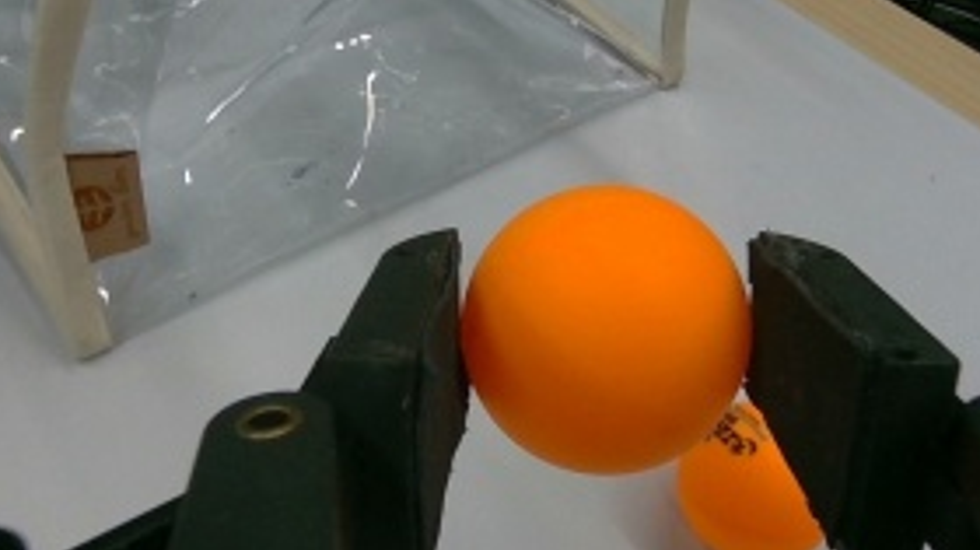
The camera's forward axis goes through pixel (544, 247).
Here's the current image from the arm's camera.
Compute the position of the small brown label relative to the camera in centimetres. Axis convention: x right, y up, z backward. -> (-11.8, 2.0, -20.1)
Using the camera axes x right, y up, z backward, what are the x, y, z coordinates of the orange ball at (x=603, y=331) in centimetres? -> (0.6, -0.8, -7.5)
